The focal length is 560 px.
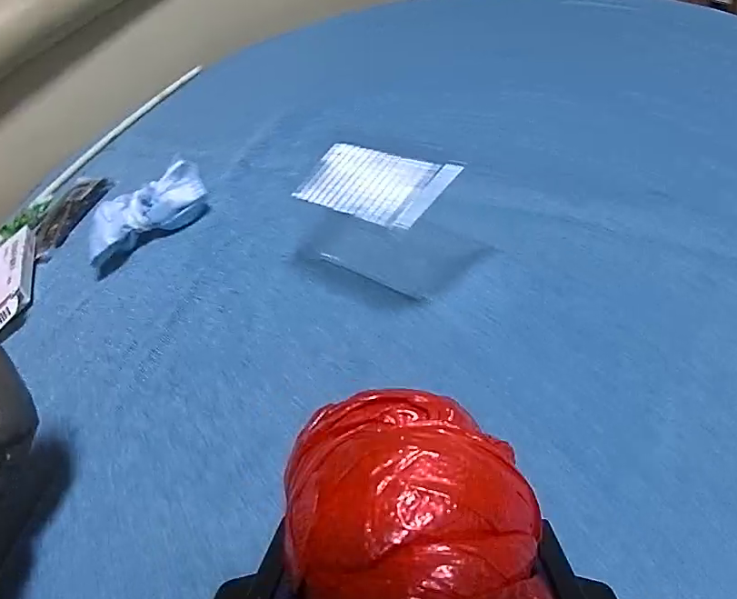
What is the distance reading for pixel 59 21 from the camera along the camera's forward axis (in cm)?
47.7

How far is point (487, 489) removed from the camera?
91mm

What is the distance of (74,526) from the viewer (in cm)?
18.8

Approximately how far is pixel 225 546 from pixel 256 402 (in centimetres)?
5.9

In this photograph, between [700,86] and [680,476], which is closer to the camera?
[680,476]

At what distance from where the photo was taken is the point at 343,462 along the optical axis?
9.4 centimetres

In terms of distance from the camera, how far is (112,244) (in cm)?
30.3

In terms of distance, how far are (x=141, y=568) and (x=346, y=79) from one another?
0.386m

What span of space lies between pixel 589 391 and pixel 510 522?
94 mm

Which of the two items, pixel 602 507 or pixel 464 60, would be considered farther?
pixel 464 60

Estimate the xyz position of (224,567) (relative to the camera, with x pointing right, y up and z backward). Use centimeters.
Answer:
(-4.8, -8.4, -16.0)

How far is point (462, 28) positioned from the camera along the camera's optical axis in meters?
0.466

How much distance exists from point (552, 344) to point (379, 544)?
12.6 cm

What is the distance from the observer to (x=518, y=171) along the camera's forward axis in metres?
0.271

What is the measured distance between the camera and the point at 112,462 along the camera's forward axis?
20.7 centimetres

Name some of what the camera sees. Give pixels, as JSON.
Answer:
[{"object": "clear plastic tray", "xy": [391, 220]}]

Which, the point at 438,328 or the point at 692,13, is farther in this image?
the point at 692,13

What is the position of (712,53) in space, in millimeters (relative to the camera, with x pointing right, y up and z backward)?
(256, 202, -342)
